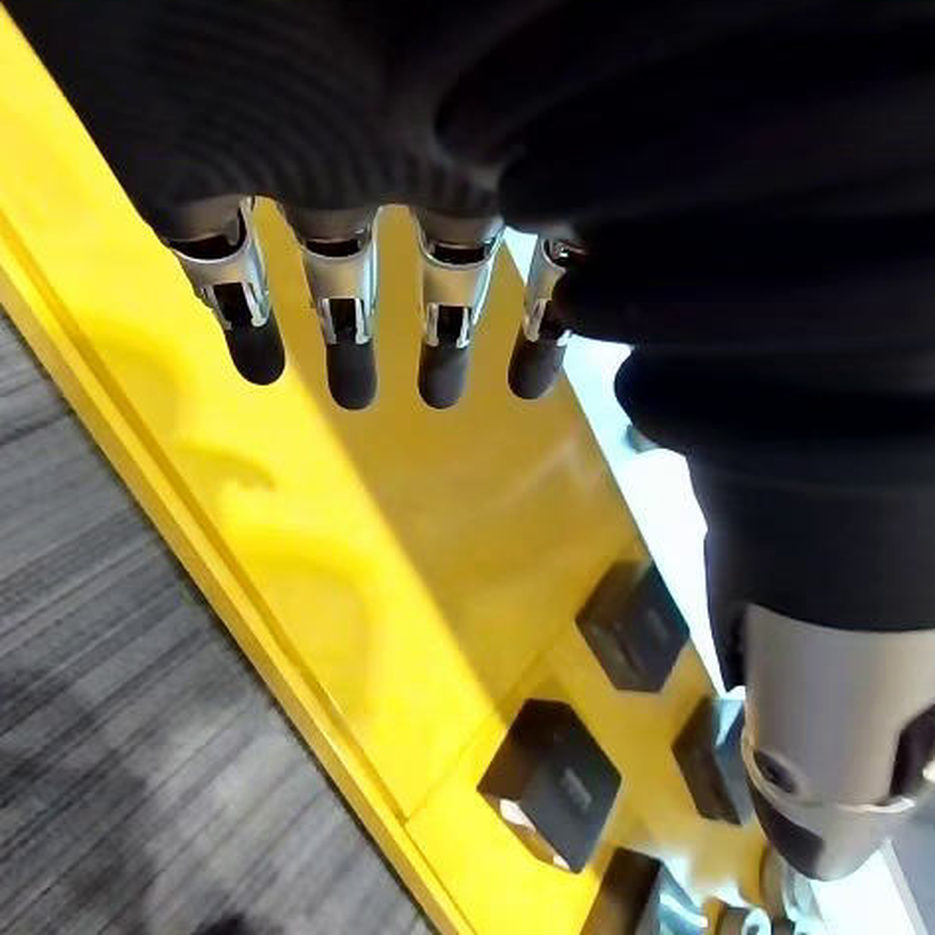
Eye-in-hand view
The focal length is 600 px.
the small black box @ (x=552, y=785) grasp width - 0.105m
